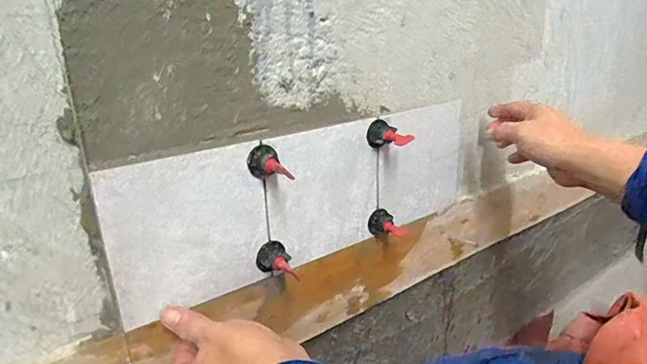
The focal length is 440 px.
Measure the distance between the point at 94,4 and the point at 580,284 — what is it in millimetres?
1196

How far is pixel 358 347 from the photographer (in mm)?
623

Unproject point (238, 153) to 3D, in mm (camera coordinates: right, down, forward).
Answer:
(-78, -27, 408)

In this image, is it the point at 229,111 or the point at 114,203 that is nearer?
the point at 114,203

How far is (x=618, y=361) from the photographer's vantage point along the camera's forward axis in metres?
0.790

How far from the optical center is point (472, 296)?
0.776 metres

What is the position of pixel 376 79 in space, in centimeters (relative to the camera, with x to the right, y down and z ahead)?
(6.1, -11.8, 51.1)

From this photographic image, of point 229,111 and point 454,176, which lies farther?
point 454,176

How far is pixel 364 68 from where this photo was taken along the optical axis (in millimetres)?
497

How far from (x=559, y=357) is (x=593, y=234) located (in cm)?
37.2

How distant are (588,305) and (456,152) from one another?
0.754m

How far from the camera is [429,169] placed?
582 millimetres

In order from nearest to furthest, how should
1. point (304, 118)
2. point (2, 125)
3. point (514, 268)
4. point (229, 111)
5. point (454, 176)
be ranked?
1. point (2, 125)
2. point (229, 111)
3. point (304, 118)
4. point (454, 176)
5. point (514, 268)

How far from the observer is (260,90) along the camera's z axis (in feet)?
1.409

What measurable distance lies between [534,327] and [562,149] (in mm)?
511

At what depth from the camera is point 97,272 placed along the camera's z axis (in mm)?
383

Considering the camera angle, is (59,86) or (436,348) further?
(436,348)

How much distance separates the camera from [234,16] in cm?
39.6

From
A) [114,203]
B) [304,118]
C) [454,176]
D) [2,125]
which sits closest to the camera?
[2,125]

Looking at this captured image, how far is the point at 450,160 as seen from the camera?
61.1 centimetres

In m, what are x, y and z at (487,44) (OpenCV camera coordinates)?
(0.226, -0.189, 0.612)

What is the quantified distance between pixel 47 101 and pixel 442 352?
666 millimetres

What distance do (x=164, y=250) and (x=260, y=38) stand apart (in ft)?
0.703
